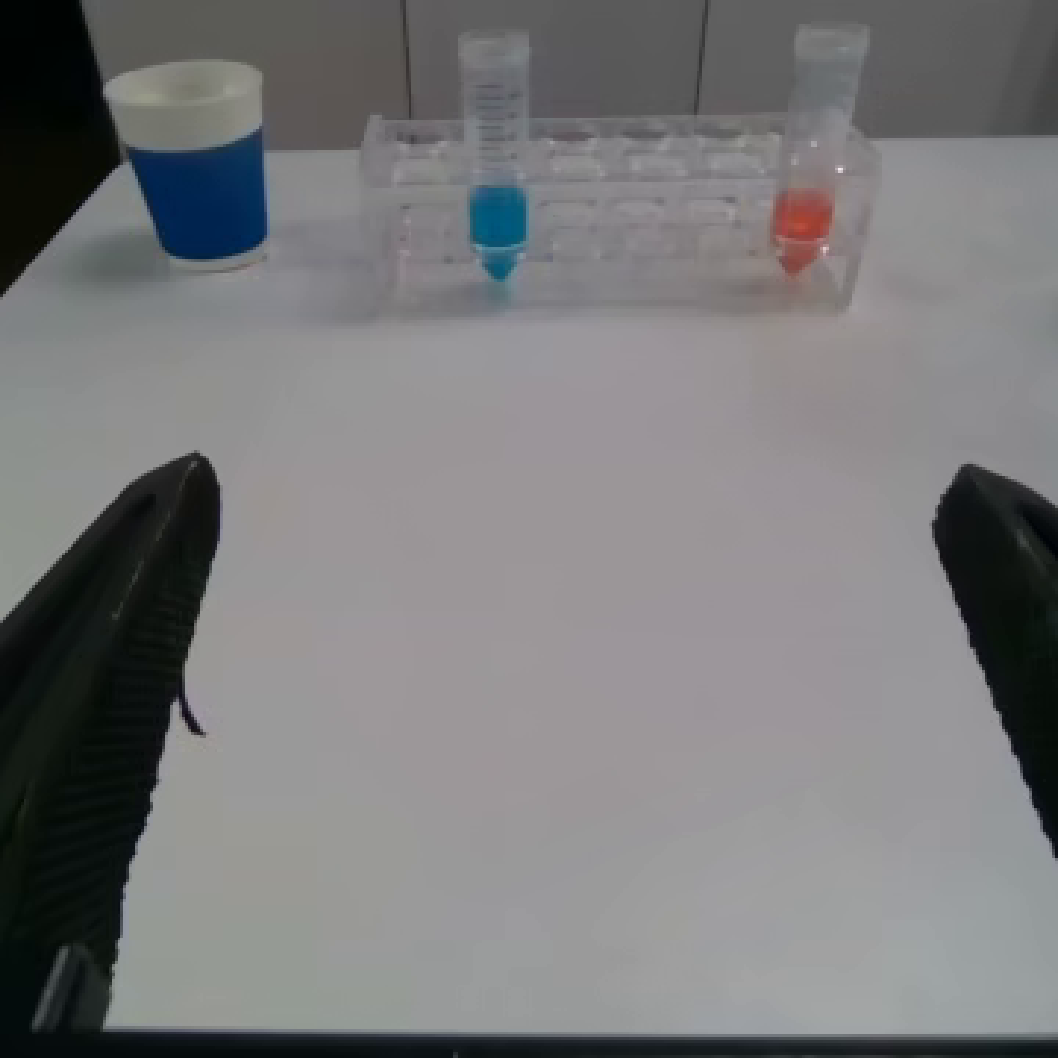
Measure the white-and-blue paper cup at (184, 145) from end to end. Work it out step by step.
Actual size ~ 10.5 cm
Opposite edges: (181, 63), (190, 266)
Size in the image = sqrt((190 - 181)**2 + (266 - 63)**2) = 203 px
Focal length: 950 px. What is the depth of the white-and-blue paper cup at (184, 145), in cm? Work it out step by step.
Distance = focal length * actual size / size in the image = 950 * 10.5 / 203 = 49.1 cm
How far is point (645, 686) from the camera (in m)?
0.290
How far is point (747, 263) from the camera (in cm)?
46.5
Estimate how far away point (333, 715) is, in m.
0.283
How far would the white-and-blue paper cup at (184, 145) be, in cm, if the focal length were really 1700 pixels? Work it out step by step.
Distance = focal length * actual size / size in the image = 1700 * 10.5 / 203 = 87.9 cm
